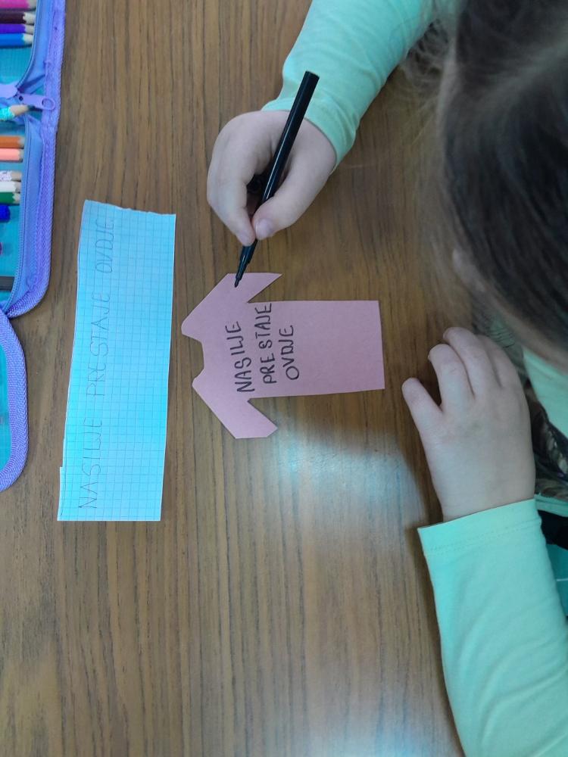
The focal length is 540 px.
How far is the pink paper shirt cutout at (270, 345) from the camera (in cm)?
52.9
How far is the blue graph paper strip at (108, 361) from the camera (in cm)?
51.8
